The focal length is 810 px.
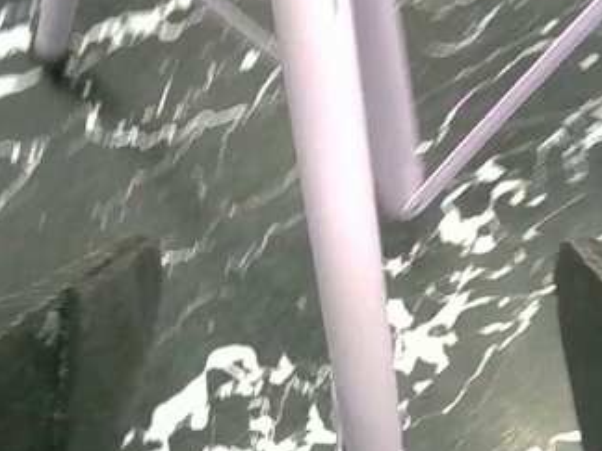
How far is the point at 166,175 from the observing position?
0.378 meters

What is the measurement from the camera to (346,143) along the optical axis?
0.138m

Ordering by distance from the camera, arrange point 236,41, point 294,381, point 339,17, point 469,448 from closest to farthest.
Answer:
point 339,17
point 469,448
point 294,381
point 236,41

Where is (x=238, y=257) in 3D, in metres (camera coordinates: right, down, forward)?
(-0.026, 0.013, 0.354)

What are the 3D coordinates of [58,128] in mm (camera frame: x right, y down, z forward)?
(-115, -47, 401)

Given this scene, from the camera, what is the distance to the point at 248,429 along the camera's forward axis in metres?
0.325

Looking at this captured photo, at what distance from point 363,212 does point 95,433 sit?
0.184 feet

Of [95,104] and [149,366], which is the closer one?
[149,366]

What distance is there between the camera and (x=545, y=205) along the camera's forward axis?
33.5 cm

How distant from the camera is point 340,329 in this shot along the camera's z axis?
0.156 meters

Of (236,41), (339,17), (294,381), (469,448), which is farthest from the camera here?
(236,41)

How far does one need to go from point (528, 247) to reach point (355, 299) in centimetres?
19.6

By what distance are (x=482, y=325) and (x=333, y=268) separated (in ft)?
0.610

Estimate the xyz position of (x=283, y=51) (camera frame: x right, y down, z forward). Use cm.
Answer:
(-0.3, -2.9, 13.2)

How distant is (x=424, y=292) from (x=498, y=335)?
3.5 cm

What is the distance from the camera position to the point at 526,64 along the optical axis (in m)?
0.363

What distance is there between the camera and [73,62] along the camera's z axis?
415 millimetres

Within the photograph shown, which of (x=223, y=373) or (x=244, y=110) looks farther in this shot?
(x=244, y=110)

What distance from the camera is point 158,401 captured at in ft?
1.105

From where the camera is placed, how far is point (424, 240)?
340 millimetres

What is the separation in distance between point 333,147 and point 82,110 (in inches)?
11.43
